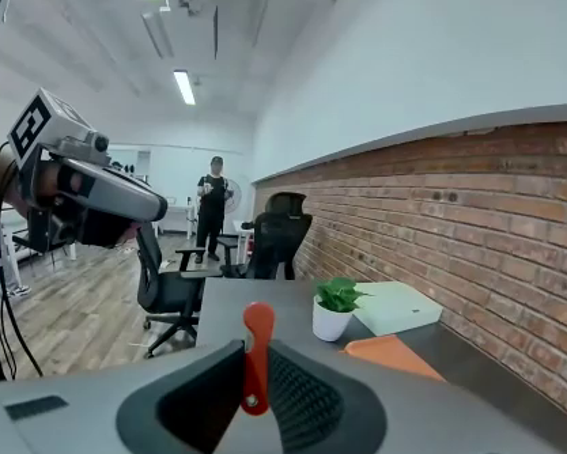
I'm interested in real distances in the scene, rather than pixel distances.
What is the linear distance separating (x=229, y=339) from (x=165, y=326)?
1.382 m

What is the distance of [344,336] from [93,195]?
2.063 feet

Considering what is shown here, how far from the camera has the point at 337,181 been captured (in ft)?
4.847

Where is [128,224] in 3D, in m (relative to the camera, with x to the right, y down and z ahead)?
(-0.167, -0.004, 0.184)

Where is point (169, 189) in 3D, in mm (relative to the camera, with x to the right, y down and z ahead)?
(-2590, -894, 4209)

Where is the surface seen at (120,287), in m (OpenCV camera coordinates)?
(-1.829, 0.679, 1.814)

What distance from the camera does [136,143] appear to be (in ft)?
12.611

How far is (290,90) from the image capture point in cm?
225.2

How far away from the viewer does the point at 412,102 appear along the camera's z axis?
697 millimetres

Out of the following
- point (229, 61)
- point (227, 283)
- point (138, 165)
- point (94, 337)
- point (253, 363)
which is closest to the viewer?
point (253, 363)

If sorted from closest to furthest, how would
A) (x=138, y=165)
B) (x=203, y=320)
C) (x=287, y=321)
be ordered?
(x=203, y=320) < (x=287, y=321) < (x=138, y=165)

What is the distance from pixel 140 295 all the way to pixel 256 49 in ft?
10.874

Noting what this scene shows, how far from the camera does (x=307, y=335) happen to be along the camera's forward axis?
522mm

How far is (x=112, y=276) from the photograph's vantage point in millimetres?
1985

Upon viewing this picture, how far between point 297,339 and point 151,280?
0.955 m

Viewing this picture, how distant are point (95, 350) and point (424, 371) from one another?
1785mm

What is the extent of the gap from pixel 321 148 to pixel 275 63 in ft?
7.704

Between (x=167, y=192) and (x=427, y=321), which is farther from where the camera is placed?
(x=167, y=192)

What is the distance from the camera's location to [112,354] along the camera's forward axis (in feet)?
3.124

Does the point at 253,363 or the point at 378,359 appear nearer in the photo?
the point at 253,363

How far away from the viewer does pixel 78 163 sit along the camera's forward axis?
0.428 feet

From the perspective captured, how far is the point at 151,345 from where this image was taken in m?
1.058

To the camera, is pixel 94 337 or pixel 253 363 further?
pixel 94 337
